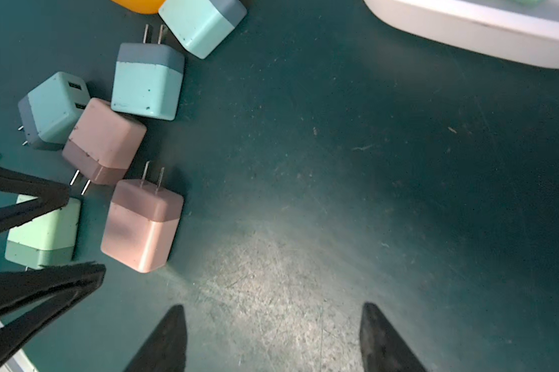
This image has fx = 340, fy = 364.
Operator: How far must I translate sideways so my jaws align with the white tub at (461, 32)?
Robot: It's 9 cm to the right.
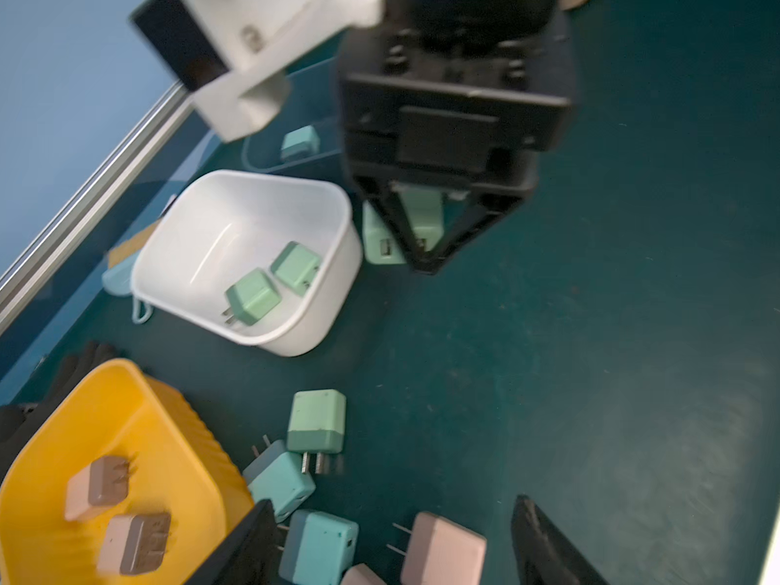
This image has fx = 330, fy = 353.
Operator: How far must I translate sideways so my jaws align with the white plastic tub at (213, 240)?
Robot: It's 23 cm to the left.
